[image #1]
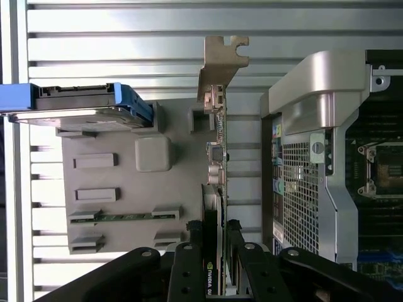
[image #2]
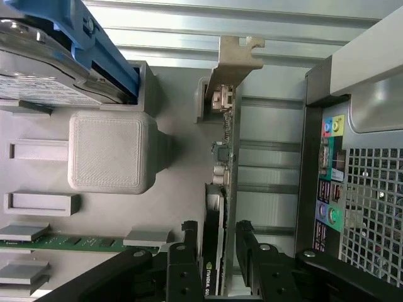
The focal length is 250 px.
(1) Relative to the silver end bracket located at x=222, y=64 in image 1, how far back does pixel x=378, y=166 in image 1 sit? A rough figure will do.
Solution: The distance from the camera to pixel x=378, y=166 in image 1 exceeds that to the silver end bracket located at x=222, y=64 in image 1 by 207mm.
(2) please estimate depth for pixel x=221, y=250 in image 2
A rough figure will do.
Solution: Measured from the camera, pixel x=221, y=250 in image 2 is 143mm away.
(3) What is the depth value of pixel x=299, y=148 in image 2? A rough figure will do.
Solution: In camera coordinates, pixel x=299, y=148 in image 2 has a depth of 229mm.
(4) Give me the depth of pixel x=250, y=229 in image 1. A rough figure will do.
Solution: Relative to the camera, pixel x=250, y=229 in image 1 sits at a depth of 347mm.
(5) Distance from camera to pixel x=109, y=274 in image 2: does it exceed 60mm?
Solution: yes
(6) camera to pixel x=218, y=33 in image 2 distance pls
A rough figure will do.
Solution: The image puts pixel x=218, y=33 in image 2 at a depth of 227mm.
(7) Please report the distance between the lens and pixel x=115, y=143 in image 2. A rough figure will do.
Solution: The estimated depth of pixel x=115, y=143 in image 2 from the camera is 85mm.
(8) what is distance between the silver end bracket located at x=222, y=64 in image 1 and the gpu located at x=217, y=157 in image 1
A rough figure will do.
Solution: A string stretched from the silver end bracket located at x=222, y=64 in image 1 to the gpu located at x=217, y=157 in image 1 would measure 61mm.
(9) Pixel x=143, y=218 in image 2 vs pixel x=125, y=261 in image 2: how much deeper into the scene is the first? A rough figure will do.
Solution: With pixel x=125, y=261 in image 2 set to zero depth, pixel x=143, y=218 in image 2 sits at 131mm.
